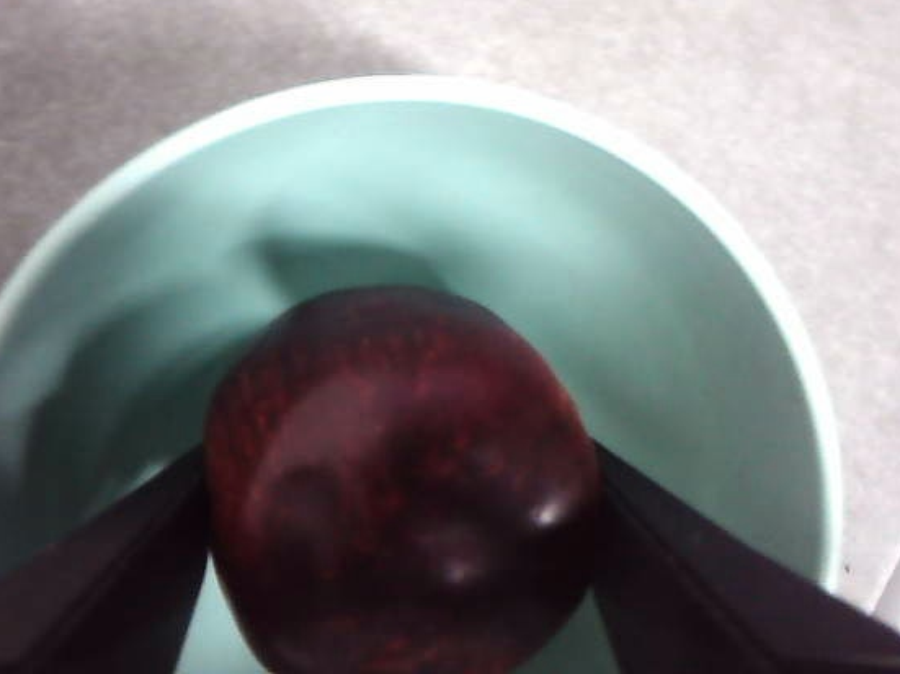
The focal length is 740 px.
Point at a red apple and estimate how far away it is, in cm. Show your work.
Pixel: (405, 478)
Edges: (208, 480), (598, 480)
Span in the image = 598 - 208 = 390 px
True span ≈ 5.4 cm
Distance from the camera = focal length × true span / span in the image = 740 × 5.4 / 390 = 10.2 cm
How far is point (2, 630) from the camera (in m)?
0.073
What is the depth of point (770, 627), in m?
0.071
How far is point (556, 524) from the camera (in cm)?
9.7
